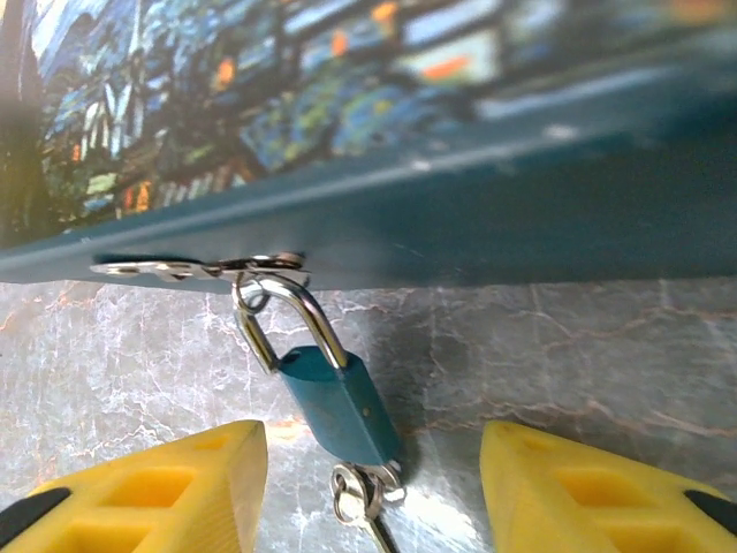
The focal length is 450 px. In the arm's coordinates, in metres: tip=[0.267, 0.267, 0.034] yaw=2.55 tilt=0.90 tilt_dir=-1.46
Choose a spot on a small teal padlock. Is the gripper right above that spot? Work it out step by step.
Small teal padlock: at (340, 408)
Going straight down, the gripper lands at: (393, 438)
Error right in the image ≈ -0.006 m
Error up in the image ≈ 0.007 m
Image right, in the arm's axes = (cos(yaw), sin(yaw)) = (cos(2.55), sin(2.55)) = (-0.830, 0.558)
Image up, in the arm's axes = (-sin(yaw), cos(yaw)) = (-0.558, -0.830)
Move = error right * image right + error up * image up = -0.006 * (-0.830, 0.558) + 0.007 * (-0.558, -0.830) = (0.001, -0.009) m
New position = tip + move = (0.267, 0.267) + (0.001, -0.009) = (0.268, 0.258) m
Length of the move = sqrt(0.001^2 + (-0.009)^2) = 0.009 m
Lined up (within 0.02 m)? 0.009 < 0.02, so yes
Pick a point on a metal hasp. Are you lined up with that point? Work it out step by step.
Metal hasp: at (197, 269)
Going straight down, the gripper lands at: (393, 438)
Error right in the image ≈ -0.005 m
Error up in the image ≈ 0.031 m
Image right, in the arm's axes = (cos(yaw), sin(yaw)) = (cos(2.55), sin(2.55)) = (-0.830, 0.558)
Image up, in the arm's axes = (-sin(yaw), cos(yaw)) = (-0.558, -0.830)
Move = error right * image right + error up * image up = -0.005 * (-0.830, 0.558) + 0.031 * (-0.558, -0.830) = (-0.013, -0.029) m
New position = tip + move = (0.267, 0.267) + (-0.013, -0.029) = (0.254, 0.238) m
Length of the move = sqrt((-0.013)^2 + (-0.029)^2) = 0.032 m
Lined up (within 0.02 m)? 0.032 >= 0.02, so no
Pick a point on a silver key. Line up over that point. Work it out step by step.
Silver key: at (366, 507)
Going straight down, the gripper lands at: (393, 438)
Error right in the image ≈ -0.015 m
Error up in the image ≈ -0.020 m
Image right, in the arm's axes = (cos(yaw), sin(yaw)) = (cos(2.55), sin(2.55)) = (-0.830, 0.558)
Image up, in the arm's axes = (-sin(yaw), cos(yaw)) = (-0.558, -0.830)
Move = error right * image right + error up * image up = -0.015 * (-0.830, 0.558) + (-0.020) * (-0.558, -0.830) = (0.024, 0.008) m
New position = tip + move = (0.267, 0.267) + (0.024, 0.008) = (0.291, 0.275) m
Length of the move = sqrt(0.024^2 + 0.008^2) = 0.025 m
Lined up already (within 0.02 m)? 0.025 >= 0.02, so no
